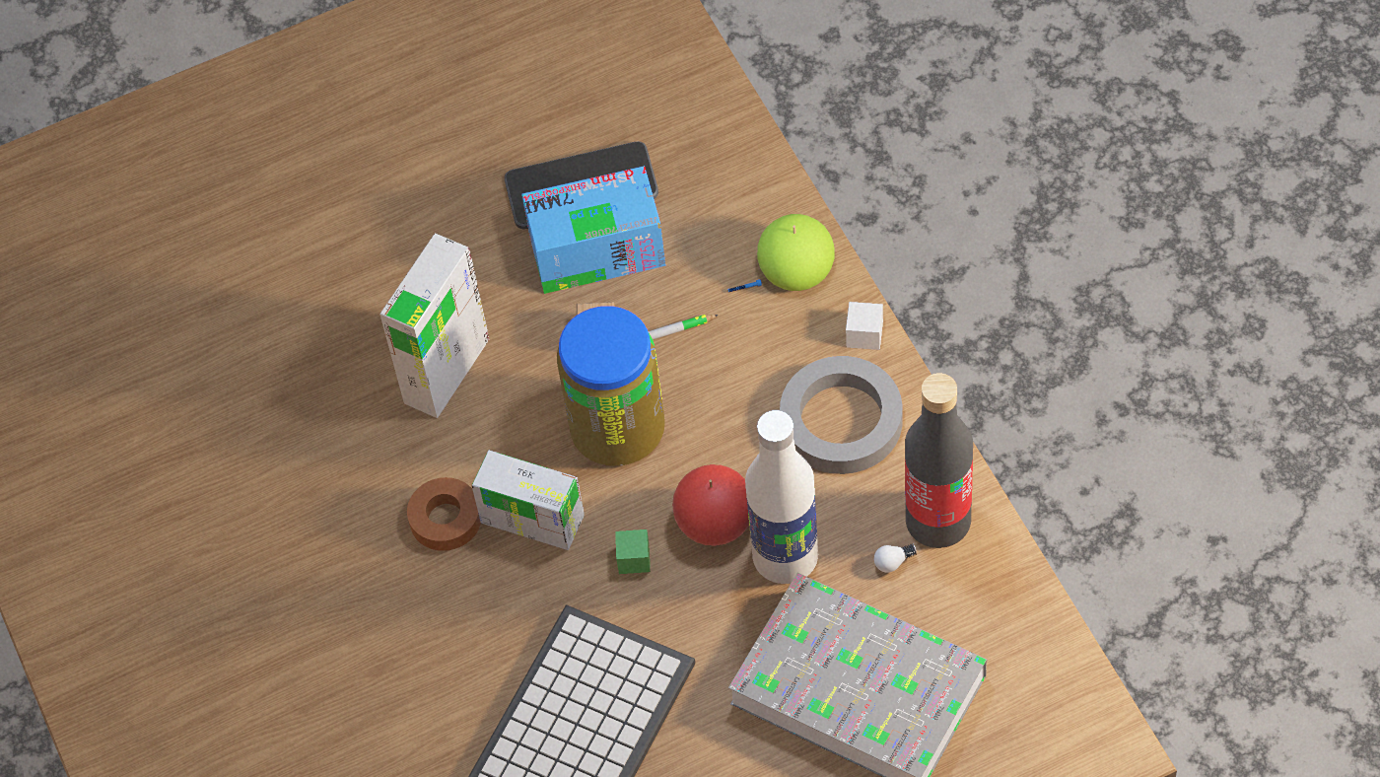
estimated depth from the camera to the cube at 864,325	3.0 m
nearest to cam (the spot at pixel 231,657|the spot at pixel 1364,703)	The spot at pixel 231,657
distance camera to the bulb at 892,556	2.9 m
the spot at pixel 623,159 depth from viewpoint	3.1 m
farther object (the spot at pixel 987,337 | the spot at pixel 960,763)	The spot at pixel 987,337
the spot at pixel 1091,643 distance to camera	2.8 m
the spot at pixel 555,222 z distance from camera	3.0 m
